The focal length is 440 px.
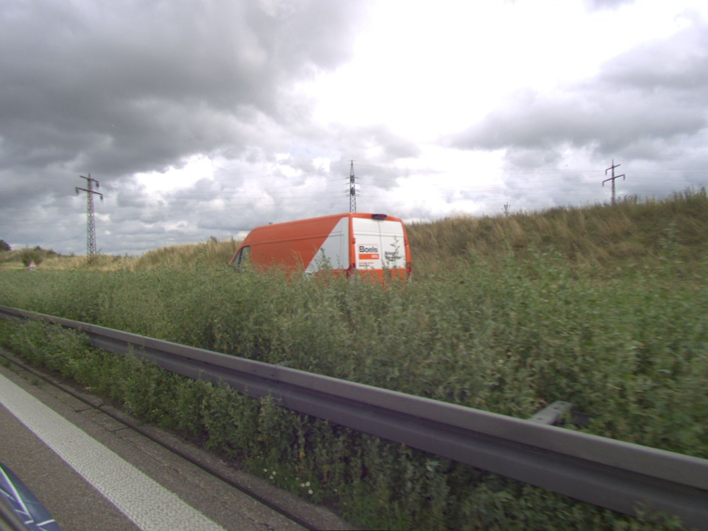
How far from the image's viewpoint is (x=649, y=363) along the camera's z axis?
6.29ft

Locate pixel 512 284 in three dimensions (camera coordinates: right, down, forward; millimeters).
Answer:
(1135, 134, 3141)

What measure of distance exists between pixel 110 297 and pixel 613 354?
597cm

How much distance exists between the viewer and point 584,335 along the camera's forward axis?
2.53 metres

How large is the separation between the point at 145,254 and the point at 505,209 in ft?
172

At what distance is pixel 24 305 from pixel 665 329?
9944 millimetres

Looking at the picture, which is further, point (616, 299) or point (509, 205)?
point (509, 205)

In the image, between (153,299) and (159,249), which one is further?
(159,249)

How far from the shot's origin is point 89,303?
6.38m

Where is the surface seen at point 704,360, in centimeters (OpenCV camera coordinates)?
(159, 42, 198)

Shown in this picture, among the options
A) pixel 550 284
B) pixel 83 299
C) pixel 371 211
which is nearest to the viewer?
pixel 550 284

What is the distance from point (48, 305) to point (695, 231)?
957 inches

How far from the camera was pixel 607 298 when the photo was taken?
288 cm

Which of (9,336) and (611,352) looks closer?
(611,352)

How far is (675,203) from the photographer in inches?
854

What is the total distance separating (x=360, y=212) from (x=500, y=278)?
4825mm

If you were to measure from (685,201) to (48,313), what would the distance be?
26.4m

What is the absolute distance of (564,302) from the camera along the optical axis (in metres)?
2.92

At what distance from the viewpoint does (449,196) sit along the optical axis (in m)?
6.93

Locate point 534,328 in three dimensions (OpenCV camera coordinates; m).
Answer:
(1.07, 0.36, 2.60)

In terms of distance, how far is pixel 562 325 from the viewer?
116 inches

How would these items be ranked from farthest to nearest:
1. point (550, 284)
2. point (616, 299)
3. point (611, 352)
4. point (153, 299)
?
point (153, 299) → point (550, 284) → point (616, 299) → point (611, 352)

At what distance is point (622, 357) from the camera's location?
217 cm
